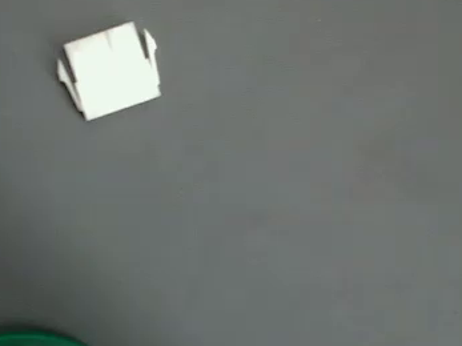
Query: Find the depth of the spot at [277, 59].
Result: 27.7 cm
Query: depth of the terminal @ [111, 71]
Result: 25.7 cm
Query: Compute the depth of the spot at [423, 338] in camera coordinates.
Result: 29.3 cm
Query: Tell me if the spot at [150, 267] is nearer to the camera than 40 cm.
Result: Yes
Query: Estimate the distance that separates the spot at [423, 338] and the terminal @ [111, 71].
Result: 14.5 cm
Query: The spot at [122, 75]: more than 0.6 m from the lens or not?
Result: No
